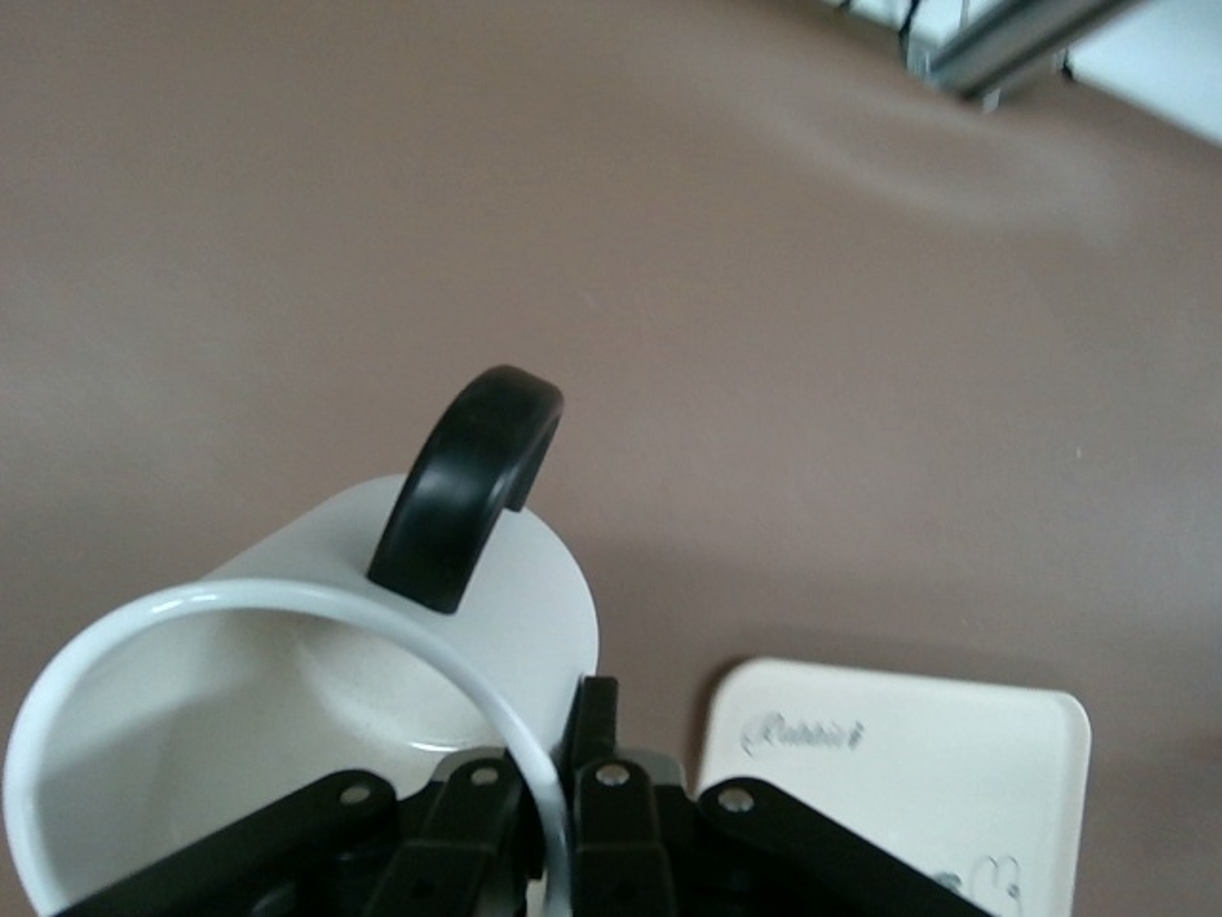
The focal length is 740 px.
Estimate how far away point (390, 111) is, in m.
0.401
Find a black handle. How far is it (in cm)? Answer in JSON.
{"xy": [482, 457], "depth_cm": 11.4}
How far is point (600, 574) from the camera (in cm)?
43.4
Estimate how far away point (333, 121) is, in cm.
39.2
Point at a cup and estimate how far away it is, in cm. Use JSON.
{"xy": [312, 660], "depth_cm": 19.3}
